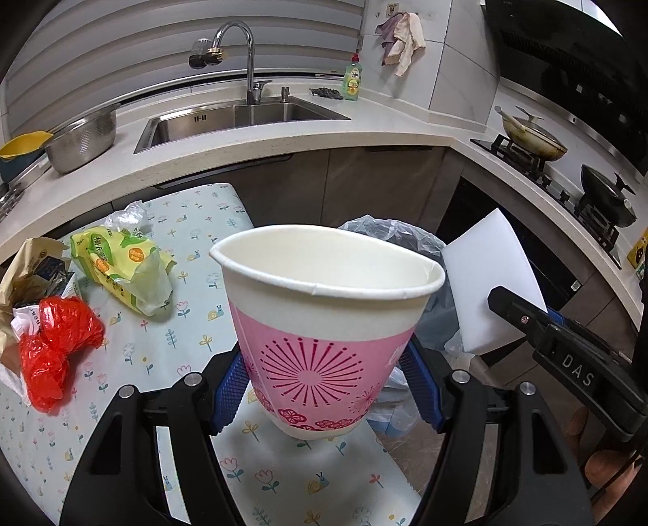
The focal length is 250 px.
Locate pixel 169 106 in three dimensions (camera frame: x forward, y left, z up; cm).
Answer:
(65.6, 57.5, 58.0)

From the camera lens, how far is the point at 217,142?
1.382 feet

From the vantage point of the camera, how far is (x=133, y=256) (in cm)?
20.9

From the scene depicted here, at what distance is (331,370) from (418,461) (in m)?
1.00

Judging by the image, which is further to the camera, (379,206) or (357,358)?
(379,206)

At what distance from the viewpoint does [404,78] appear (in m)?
0.78

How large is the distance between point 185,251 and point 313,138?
0.36 m

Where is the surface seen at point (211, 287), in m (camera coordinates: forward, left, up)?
(0.267, 0.131, -0.029)

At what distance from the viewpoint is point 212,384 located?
72mm

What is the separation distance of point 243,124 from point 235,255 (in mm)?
917

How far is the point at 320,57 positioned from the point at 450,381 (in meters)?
1.26

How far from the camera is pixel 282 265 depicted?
0.12 m

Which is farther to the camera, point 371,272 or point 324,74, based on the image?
point 324,74

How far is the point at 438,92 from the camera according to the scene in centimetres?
72.1

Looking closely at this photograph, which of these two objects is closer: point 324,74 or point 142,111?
point 142,111

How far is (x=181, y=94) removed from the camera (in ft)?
2.19

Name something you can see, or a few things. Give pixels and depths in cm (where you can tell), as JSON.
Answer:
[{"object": "red plastic bag", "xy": [56, 343]}, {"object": "sink", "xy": [239, 117], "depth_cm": 77.4}, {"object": "dish soap bottle", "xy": [352, 81], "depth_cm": 84.0}, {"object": "bin", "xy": [409, 238], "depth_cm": 37.5}, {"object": "steel colander", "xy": [81, 138]}, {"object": "brown paper bag", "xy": [24, 267]}]

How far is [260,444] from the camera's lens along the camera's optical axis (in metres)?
0.16
